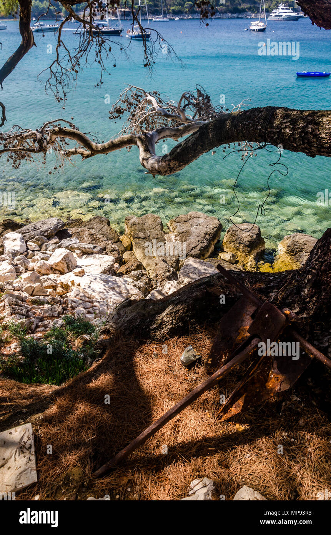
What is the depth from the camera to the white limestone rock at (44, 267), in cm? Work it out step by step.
Edge pixels: (34, 268), (51, 269)
Real span across the line of sight ≈ 33.4 cm
Span in the image = √((51 - 34)² + (269 - 268)²) = 17 px
Focal length ≈ 320 px
Distance = focal length × real span / span in the image = 320 × 33.4 / 17 = 628.7 cm
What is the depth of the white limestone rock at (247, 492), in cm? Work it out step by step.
Edge pixels: (233, 498), (266, 498)
Real span across the line of sight ≈ 18.1 cm
Span in the image = 266 - 233 = 33 px
Distance = focal length × real span / span in the image = 320 × 18.1 / 33 = 175.5 cm
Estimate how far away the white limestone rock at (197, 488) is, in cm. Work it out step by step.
Edge pixels: (181, 498), (212, 498)
Real span across the line of sight ≈ 17.5 cm
Span in the image = 212 - 181 = 31 px
Distance = focal length × real span / span in the image = 320 × 17.5 / 31 = 180.6 cm
